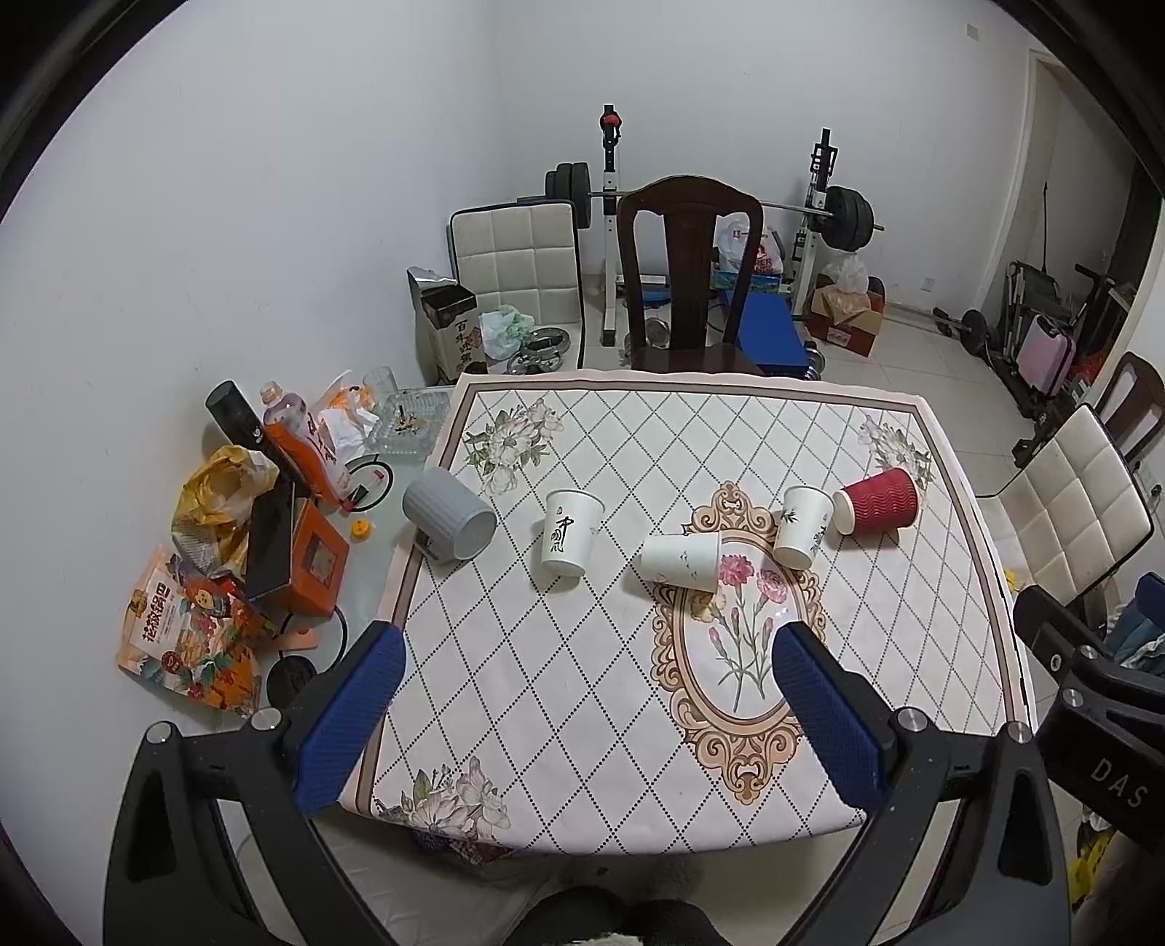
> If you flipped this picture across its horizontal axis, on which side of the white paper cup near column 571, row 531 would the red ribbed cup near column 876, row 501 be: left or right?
right
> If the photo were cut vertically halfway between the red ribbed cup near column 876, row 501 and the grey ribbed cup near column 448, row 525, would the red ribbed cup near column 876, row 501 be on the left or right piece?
right
